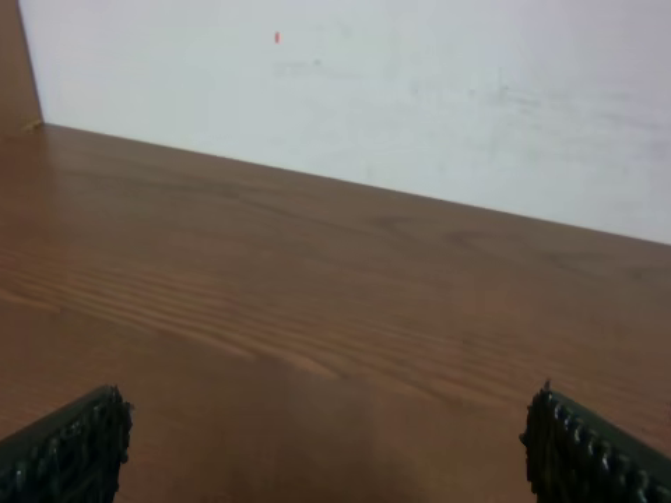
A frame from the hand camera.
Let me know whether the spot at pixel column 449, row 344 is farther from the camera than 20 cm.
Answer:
Yes
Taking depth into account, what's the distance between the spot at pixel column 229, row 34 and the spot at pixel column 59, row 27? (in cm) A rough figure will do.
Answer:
Straight line: 24 cm.
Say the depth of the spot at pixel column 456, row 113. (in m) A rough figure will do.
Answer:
The depth is 0.55 m.
